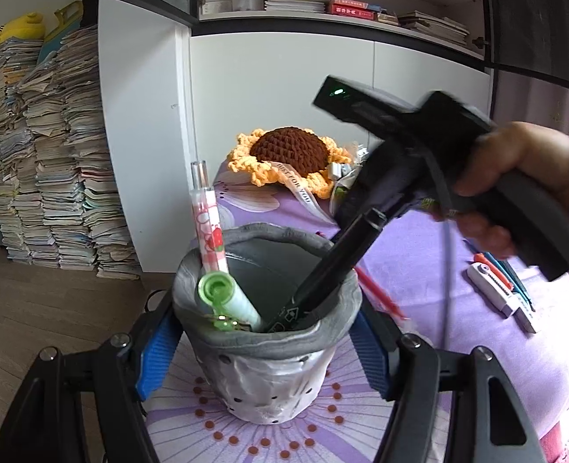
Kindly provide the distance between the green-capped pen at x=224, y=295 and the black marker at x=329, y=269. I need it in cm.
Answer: 3.7 cm
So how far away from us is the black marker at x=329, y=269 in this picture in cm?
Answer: 9.2 cm
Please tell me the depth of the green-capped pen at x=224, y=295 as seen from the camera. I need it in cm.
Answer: 8.7 cm
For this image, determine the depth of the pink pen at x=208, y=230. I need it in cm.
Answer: 9.5 cm
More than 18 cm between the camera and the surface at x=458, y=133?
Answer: nope
